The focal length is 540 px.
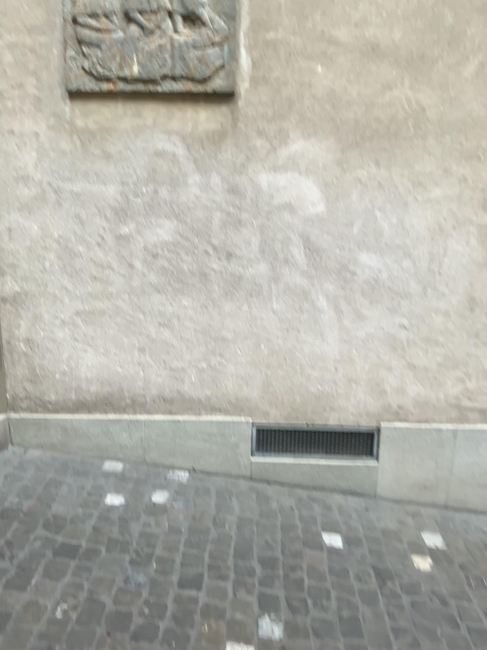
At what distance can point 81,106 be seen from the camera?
99.1 inches

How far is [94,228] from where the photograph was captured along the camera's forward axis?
2639 mm

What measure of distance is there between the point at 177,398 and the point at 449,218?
1616 mm

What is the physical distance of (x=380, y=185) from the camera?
2.54 metres

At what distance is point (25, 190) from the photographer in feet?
8.56

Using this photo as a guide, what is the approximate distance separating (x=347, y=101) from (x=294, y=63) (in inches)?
11.7

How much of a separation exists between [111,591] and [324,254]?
1727mm

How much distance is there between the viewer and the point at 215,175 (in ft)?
8.41

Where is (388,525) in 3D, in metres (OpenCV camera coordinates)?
(0.75, 1.07, 2.77)

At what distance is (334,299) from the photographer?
105 inches

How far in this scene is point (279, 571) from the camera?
2322 mm

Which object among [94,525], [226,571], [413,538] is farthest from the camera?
[413,538]

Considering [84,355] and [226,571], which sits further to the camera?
[84,355]

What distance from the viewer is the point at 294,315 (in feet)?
8.82

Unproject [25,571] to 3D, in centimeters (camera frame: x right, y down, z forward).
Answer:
(-85, 99, 211)

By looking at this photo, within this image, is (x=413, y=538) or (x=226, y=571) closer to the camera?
(x=226, y=571)

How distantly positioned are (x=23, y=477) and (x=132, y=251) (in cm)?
125

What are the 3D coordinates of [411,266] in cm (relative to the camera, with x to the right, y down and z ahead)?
(82, -25, 261)

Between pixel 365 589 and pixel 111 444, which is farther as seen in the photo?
pixel 111 444

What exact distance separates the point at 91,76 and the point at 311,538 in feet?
7.88

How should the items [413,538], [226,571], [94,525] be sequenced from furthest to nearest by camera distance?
1. [413,538]
2. [94,525]
3. [226,571]

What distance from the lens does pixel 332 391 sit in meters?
2.76

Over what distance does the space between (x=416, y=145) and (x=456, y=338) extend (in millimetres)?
955
